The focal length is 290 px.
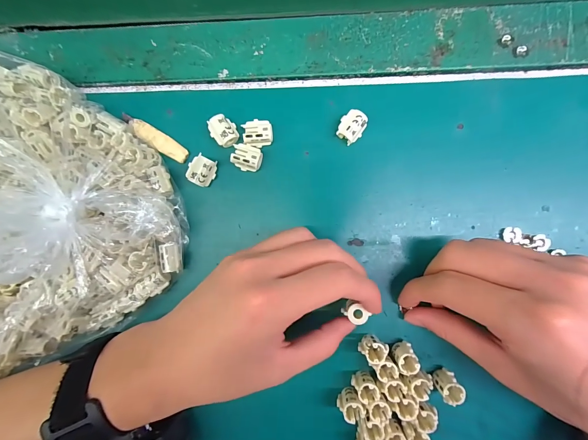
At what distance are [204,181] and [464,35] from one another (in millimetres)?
228

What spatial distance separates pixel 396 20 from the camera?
225 mm

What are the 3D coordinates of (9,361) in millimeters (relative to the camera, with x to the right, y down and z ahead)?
(-210, 104, 218)

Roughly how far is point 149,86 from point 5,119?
0.107 metres

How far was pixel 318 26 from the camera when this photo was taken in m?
0.229

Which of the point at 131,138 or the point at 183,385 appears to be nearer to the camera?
the point at 183,385

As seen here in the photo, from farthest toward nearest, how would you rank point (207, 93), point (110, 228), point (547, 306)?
point (207, 93) > point (110, 228) > point (547, 306)

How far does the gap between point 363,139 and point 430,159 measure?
0.176 ft

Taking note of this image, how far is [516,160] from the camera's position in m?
0.219

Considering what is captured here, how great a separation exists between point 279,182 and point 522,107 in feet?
0.636

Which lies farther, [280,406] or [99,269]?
[280,406]

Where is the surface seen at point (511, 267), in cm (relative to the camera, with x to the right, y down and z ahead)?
(11.6, 2.5, 15.6)

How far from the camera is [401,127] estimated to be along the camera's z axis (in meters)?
0.225

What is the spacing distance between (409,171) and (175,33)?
21.8 centimetres

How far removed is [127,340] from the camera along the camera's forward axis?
19.5cm

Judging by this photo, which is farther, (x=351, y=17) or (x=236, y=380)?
(x=351, y=17)

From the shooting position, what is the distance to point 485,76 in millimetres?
221

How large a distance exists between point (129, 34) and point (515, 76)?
0.307 m

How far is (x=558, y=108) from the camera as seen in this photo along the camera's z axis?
0.218 meters

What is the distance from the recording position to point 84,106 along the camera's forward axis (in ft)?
0.711

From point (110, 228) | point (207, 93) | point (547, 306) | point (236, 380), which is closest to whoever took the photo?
point (547, 306)

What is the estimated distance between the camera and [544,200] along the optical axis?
0.713 feet

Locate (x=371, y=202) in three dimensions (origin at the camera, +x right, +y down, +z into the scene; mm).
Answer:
(61, -14, 227)
